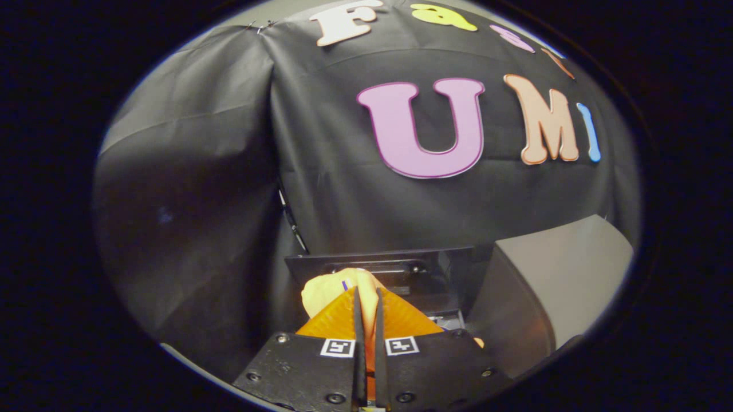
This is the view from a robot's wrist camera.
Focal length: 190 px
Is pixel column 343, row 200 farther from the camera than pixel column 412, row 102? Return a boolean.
True
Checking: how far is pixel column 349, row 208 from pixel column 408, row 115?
Around 33.1 cm, point to point.
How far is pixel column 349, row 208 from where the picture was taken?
The camera is 53.4 cm from pixel column 349, row 208.
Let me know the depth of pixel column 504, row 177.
40.2 cm or so.
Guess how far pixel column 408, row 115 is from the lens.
Maybe 38.9 cm.
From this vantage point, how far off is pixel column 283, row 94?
About 34.6 cm from the camera.
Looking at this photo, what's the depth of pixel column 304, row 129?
41.5 cm or so.
